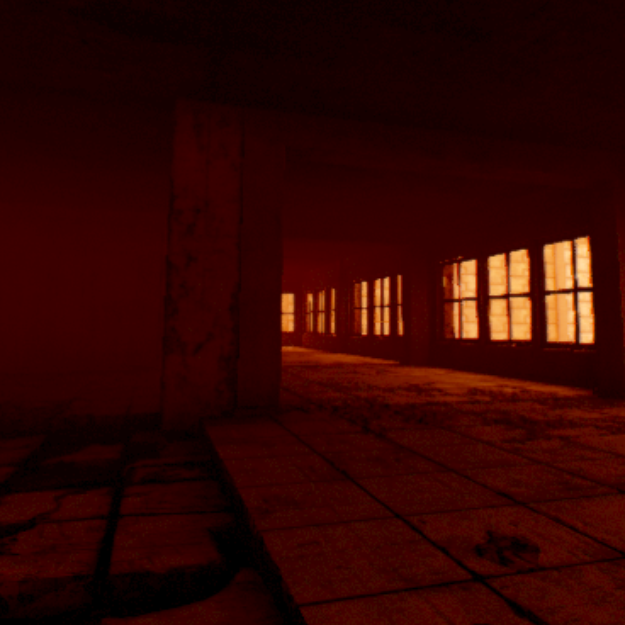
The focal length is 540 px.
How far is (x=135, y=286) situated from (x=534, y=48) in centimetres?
732

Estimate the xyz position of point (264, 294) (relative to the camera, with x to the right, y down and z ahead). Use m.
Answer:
(-0.41, -0.18, 4.69)

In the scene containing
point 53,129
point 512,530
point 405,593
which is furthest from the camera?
point 53,129

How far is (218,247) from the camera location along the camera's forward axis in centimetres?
458

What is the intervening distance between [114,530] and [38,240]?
757 cm

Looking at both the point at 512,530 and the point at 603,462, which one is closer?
the point at 512,530

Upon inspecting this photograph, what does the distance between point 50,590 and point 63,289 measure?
7.78 meters

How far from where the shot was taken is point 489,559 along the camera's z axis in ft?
5.88

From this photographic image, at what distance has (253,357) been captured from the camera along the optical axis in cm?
466

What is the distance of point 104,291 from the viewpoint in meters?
9.03

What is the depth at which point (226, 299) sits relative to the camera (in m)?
4.60

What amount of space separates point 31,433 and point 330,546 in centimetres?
334

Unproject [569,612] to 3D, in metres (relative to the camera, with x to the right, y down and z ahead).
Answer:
(0.67, 0.76, 1.47)

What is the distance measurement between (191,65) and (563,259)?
49.3 m

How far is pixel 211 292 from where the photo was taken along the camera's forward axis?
457 centimetres

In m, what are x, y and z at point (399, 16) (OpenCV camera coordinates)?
(0.54, -1.85, 3.20)

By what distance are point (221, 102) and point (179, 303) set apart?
1.76m

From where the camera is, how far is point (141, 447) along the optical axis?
4.07 meters

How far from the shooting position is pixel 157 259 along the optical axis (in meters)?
9.26

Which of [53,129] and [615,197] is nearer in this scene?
[53,129]

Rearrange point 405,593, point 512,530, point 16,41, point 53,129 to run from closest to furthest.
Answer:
point 405,593
point 512,530
point 16,41
point 53,129

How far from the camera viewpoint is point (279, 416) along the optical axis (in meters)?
4.50

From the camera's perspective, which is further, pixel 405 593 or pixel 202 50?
pixel 202 50
